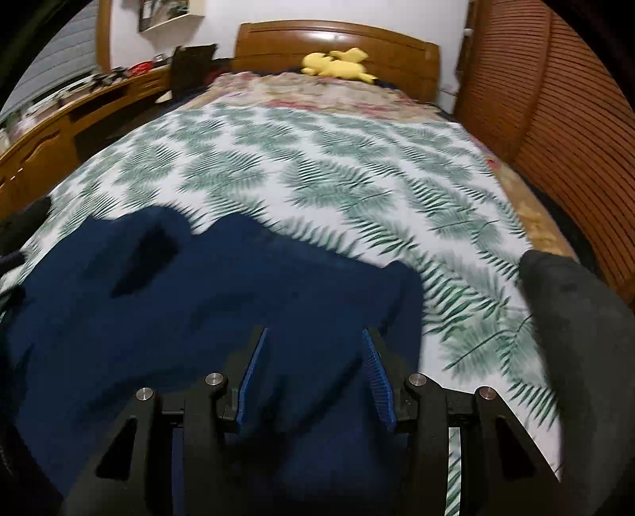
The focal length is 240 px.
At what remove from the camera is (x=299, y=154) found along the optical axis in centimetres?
44.0

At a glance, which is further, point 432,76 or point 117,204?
point 432,76

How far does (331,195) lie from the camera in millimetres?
345

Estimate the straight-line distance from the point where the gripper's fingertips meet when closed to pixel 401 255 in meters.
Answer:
0.183

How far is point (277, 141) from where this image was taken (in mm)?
478

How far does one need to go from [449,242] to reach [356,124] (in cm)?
50.9

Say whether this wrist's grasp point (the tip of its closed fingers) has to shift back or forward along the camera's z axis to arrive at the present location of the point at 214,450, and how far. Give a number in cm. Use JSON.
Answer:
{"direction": "back", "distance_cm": 8.5}

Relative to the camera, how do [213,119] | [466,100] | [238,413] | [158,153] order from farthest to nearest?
[466,100], [213,119], [158,153], [238,413]

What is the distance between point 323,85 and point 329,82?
49mm

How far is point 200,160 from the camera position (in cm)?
41.3

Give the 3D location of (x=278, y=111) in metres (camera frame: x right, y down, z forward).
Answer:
(-0.130, -0.505, 0.669)

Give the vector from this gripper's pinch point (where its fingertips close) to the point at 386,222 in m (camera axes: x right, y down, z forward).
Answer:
(0.088, -0.097, 0.185)

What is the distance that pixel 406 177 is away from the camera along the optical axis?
16.09 inches

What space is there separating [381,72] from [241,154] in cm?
135.1

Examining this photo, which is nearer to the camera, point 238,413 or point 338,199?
point 238,413

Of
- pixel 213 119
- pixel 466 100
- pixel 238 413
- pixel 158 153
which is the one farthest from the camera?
pixel 466 100

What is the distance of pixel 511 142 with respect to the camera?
0.667m

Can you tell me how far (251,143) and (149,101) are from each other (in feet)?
4.334

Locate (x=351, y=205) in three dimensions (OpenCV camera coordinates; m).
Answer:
(0.045, -0.088, 0.334)

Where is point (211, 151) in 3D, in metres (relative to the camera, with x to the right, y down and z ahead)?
(-0.225, -0.247, 0.439)

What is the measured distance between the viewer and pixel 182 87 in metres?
0.799

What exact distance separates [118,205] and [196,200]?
0.542ft

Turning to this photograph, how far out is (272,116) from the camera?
0.623 m

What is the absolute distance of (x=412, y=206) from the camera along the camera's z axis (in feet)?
1.135

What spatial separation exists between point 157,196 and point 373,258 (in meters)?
0.350

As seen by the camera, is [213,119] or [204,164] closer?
[204,164]

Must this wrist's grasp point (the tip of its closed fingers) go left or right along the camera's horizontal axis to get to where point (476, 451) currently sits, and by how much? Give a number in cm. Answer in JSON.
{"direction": "right", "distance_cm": 4.4}
